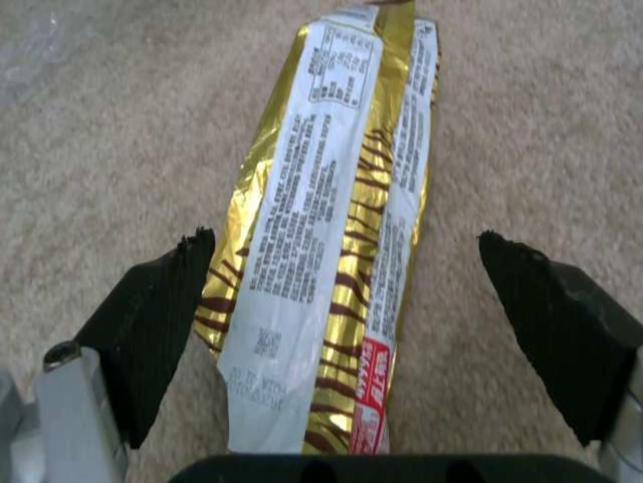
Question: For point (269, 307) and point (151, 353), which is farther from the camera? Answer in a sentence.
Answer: That would be point (269, 307).

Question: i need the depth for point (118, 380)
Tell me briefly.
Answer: 7.1 cm from the camera.

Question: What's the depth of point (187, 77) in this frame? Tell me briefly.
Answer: 18.4 cm from the camera.

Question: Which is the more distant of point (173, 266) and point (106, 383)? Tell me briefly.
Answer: Looks like point (173, 266).

